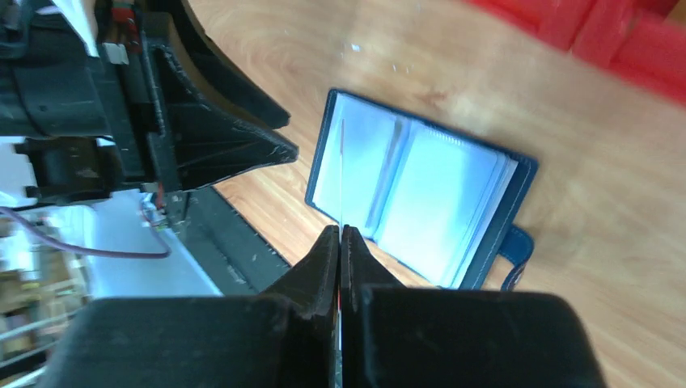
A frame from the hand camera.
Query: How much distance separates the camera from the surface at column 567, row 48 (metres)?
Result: 0.177 m.
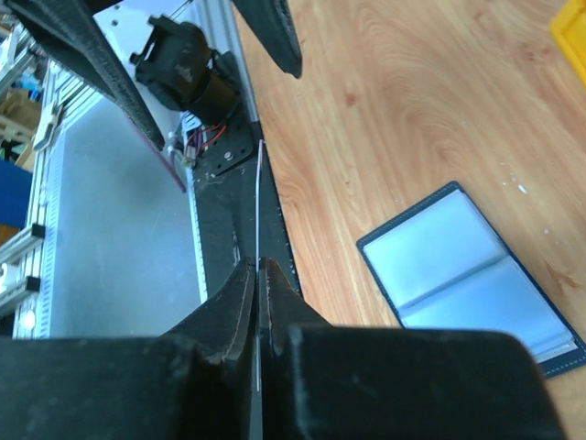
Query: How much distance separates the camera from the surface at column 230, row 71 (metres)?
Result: 0.565 m.
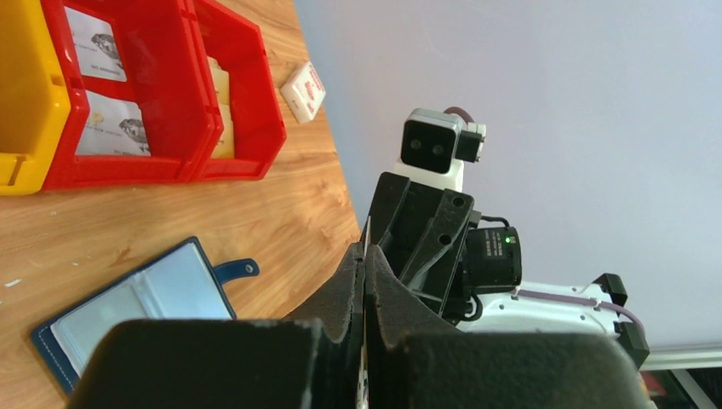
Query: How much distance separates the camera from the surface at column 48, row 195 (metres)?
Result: 0.266 m.
